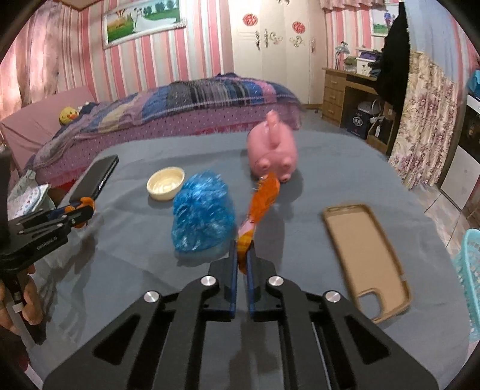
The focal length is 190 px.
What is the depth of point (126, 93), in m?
2.158
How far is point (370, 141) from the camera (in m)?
1.569
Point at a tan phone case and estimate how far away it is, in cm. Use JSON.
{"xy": [372, 267], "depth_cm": 14.9}
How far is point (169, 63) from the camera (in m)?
2.135
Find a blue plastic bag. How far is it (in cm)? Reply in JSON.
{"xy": [204, 211], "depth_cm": 18.1}
